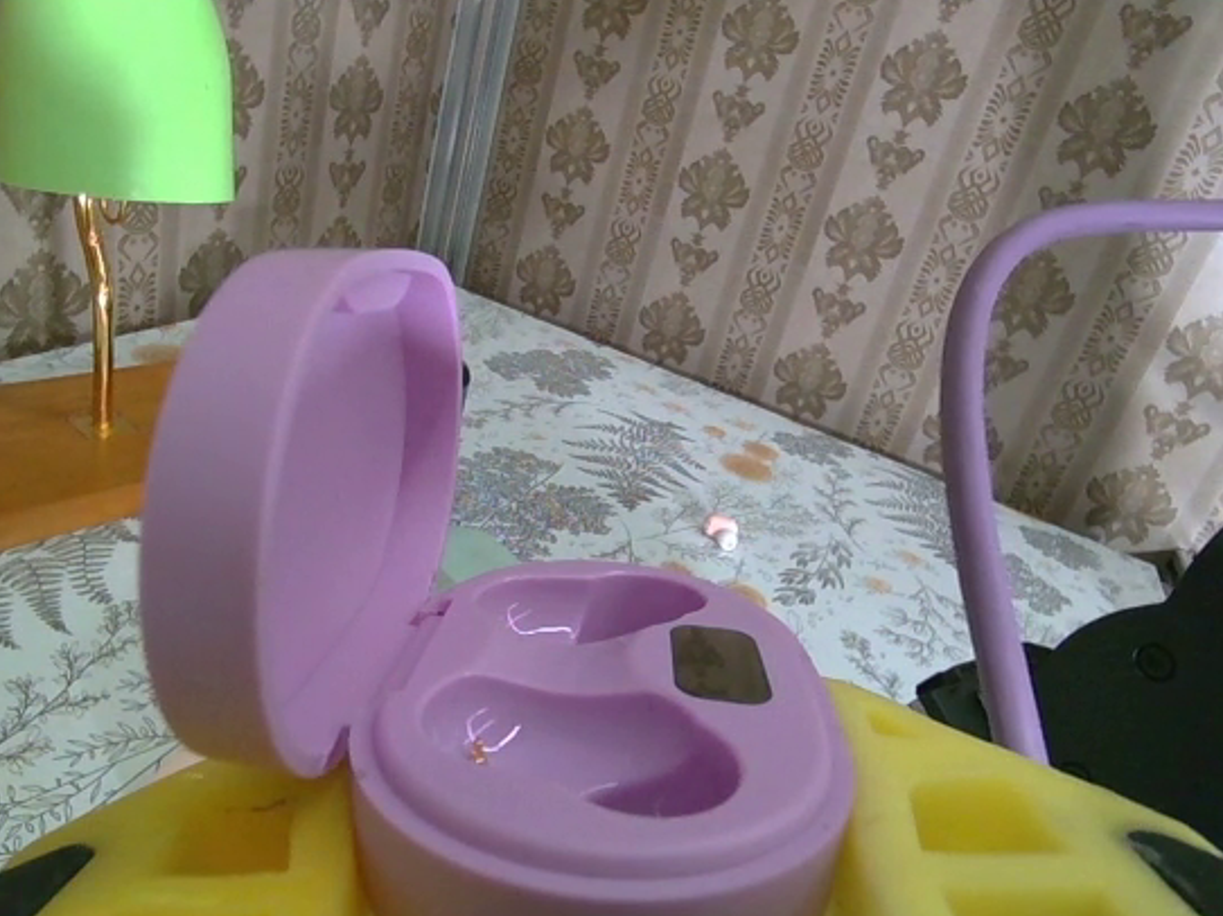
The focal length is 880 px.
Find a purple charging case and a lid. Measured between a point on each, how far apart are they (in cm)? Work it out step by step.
Purple charging case: pixel (599, 756), depth ≈ 7.2 cm
Lid: pixel (303, 452), depth ≈ 7.3 cm
Offset across the image ≈ 3.5 cm
Depth offset = 7.3 − 7.2 = 0.1 cm
Distance = √(offset across the image² + depth offset²) = √(3.5² + 0.1²) = 3.5 cm
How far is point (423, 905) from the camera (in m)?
0.06
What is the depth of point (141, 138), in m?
0.31
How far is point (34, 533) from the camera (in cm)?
38.6
